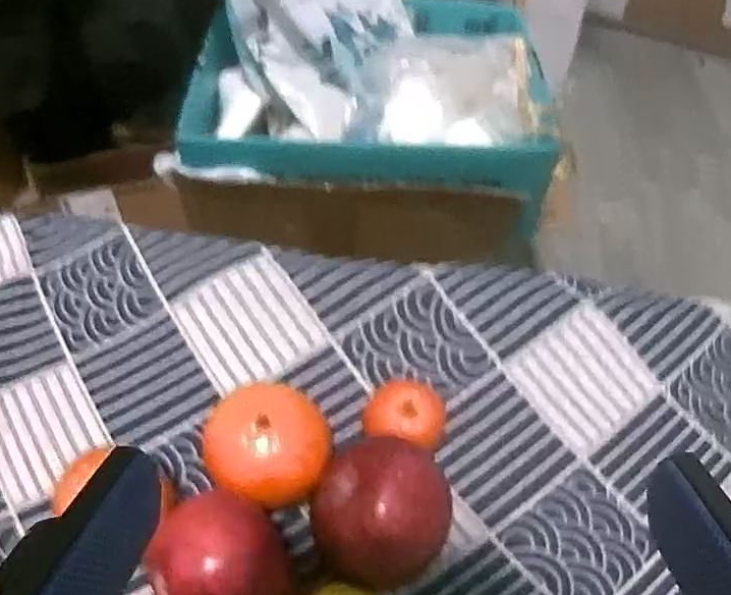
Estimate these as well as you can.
Which is nearer in depth, the point at (437, 429) or the point at (594, 185)?
=> point at (437, 429)
Given 70 centimetres, is the point at (354, 299) nearer the camera than that?
=> yes
The point at (581, 170) or the point at (465, 253): which one is farther away from the camera?
=> point at (581, 170)
Depth estimate for the point at (271, 275), please. Answer in cm. Digits only.
=> 39.5
Estimate the real-world distance between the point at (594, 185) and the point at (465, 253). Answer in cm. Digits only.
=> 55.1
How far from the camera would you say the point at (480, 461) is? Answer in cm. Digits only.
=> 34.9
